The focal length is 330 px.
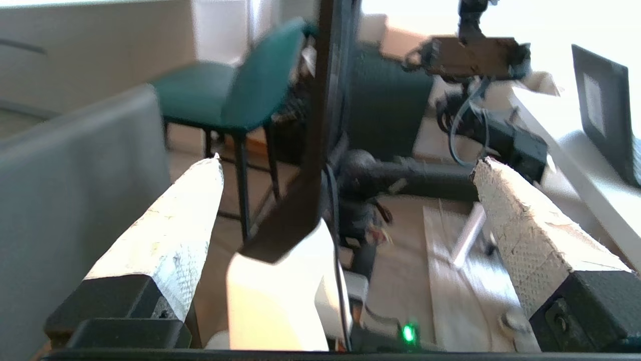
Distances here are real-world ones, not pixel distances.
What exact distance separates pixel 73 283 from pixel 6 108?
2.131 metres

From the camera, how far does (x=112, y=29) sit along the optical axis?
1.435m

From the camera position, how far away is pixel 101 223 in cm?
42.2

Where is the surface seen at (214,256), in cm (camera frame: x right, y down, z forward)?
(-42.2, 28.1, 125.8)

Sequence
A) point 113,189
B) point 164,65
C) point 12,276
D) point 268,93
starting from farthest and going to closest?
point 164,65, point 268,93, point 113,189, point 12,276

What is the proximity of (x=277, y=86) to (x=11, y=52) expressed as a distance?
163.0cm

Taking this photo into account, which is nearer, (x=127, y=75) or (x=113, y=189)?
(x=113, y=189)

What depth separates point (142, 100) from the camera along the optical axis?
18.00 inches

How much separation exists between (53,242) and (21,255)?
33 millimetres

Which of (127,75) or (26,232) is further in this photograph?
(127,75)

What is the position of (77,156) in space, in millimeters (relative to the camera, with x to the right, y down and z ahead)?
(-281, -32, 366)

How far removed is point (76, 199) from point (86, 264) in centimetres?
9.7

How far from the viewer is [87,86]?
5.332 feet

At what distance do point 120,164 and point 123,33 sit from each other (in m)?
1.346

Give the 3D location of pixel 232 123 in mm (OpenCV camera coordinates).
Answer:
(-263, -179, 948)

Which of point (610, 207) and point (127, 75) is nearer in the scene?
point (610, 207)

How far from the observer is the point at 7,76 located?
5.590ft

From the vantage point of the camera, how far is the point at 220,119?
94.1cm

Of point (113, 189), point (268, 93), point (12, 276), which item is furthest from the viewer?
point (268, 93)

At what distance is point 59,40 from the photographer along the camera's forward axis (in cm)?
151.9

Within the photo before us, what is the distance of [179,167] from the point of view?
1657 mm

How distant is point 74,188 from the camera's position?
37.0cm

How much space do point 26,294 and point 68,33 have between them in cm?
166.6
